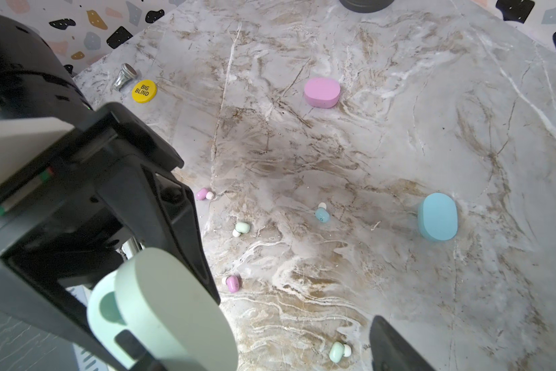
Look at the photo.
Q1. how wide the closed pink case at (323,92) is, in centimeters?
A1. about 5.8 centimeters

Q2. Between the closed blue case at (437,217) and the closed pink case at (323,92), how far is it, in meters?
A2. about 0.241 meters

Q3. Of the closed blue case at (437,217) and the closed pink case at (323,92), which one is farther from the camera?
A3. the closed pink case

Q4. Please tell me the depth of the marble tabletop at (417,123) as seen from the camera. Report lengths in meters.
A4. about 0.358 meters

